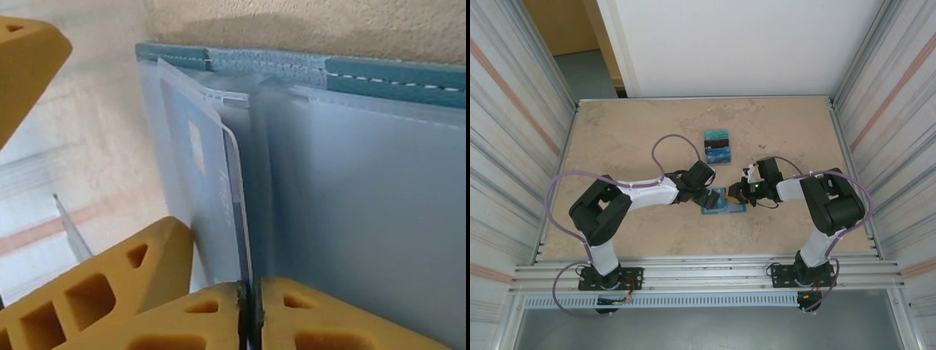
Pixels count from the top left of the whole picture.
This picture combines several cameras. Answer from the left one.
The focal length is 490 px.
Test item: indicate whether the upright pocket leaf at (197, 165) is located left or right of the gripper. Left, that's it.
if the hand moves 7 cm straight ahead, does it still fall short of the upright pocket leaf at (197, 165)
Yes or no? no
